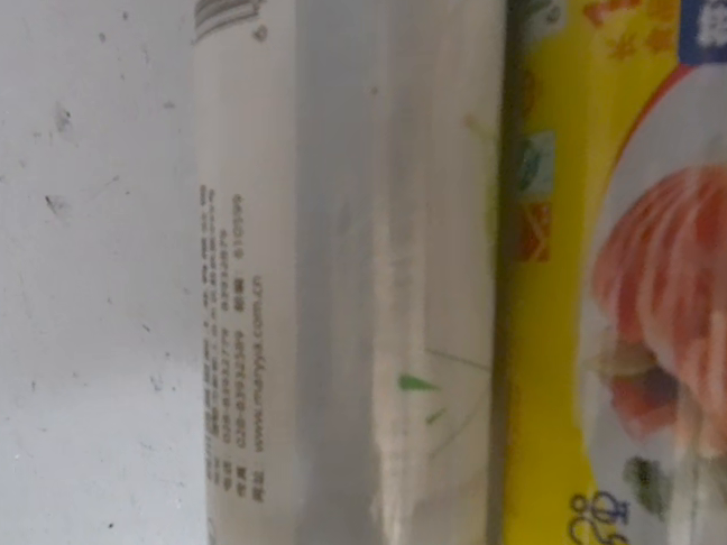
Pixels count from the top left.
I want to know how far pixel 278,262 is from pixel 323,439. Use millimetres. No need to be exact. Don't use digits. -> twenty-four millimetres
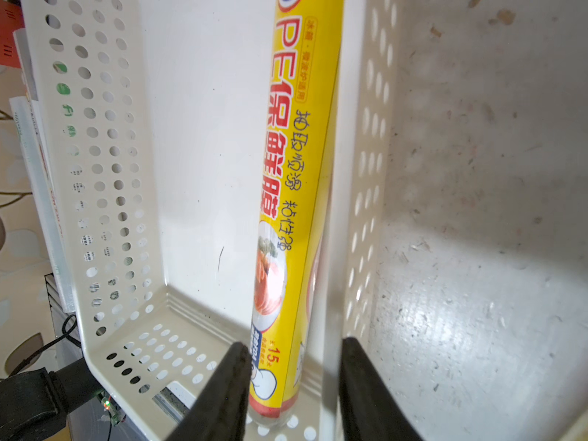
I want to know how far pixel 176,237 is from pixel 207,340. Use millimetres. No need to be exact. Don't use digits. -> one hundred one millimetres
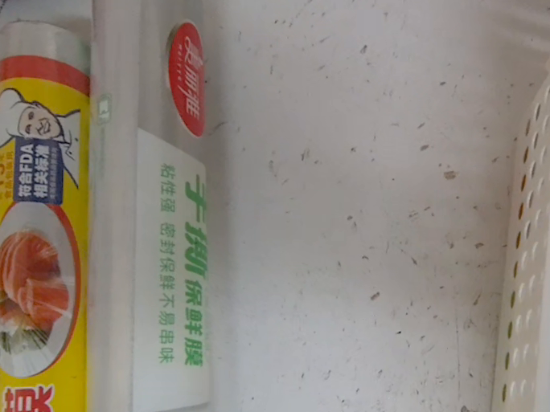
I want to know how far pixel 479,262 is from pixel 149,95. Use millimetres. No need to be exact. Don't use digits. -> one hundred seventy-four millimetres
